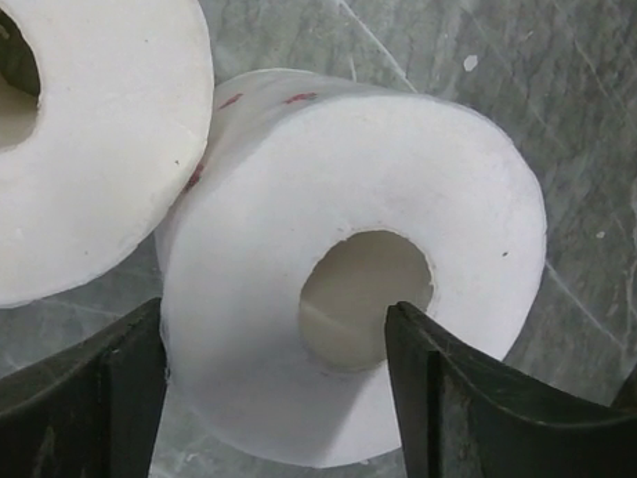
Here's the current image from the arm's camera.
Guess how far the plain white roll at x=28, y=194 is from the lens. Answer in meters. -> 0.124
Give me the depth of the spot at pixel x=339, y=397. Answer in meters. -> 0.151
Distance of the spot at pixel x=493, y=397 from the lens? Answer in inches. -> 3.2
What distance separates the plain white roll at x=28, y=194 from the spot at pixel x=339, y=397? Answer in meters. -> 0.096
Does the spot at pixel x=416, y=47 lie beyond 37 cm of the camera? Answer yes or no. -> no
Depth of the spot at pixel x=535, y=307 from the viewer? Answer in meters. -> 0.313
